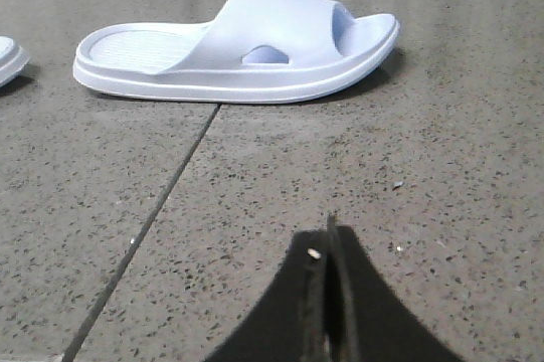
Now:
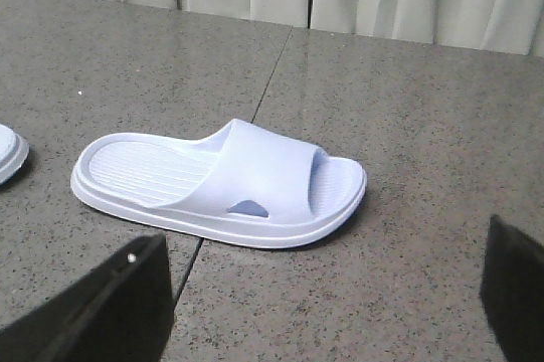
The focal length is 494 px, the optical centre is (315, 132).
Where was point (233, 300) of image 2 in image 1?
[259, 143]
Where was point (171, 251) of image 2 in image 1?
[186, 116]
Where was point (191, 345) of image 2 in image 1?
[212, 181]
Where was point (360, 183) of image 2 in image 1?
[393, 26]
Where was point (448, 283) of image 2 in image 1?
[515, 104]
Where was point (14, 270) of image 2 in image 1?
[12, 147]
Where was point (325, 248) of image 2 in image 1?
[361, 96]
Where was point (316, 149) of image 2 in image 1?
[336, 4]
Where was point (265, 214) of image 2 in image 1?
[286, 59]
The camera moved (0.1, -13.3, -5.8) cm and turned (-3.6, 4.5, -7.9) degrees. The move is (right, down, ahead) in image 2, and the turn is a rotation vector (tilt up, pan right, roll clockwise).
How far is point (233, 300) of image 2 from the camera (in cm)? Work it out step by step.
In image 1: (259, 143)
Lens distortion: small
Without the rotation = (259, 143) rotated by (3.6, -4.5, 7.9) degrees = (220, 101)
Parallax in y = 101 - 300 = -199 px
Pixels from centre = 101 - 132 = -31 px
Depth = (focal length * move down - pixels from centre * move ahead) / parallax = (494 * (-13.3) - (-31) * (-5.8)) / (-199) = (-6570.2 - 179.8) / (-199) = -6750 / (-199) = 33.9 cm
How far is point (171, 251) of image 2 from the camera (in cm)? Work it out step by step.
In image 1: (186, 116)
Lens distortion: small
Without the rotation = (186, 116) rotated by (3.6, -4.5, 7.9) degrees = (149, 63)
Parallax in y = 63 - 251 = -188 px
Pixels from centre = 63 - 132 = -69 px
Depth = (focal length * move down - pixels from centre * move ahead) / parallax = (494 * (-13.3) - (-69) * (-5.8)) / (-188) = (-6570.2 - 400.2) / (-188) = -6970.4 / (-188) = 37.1 cm
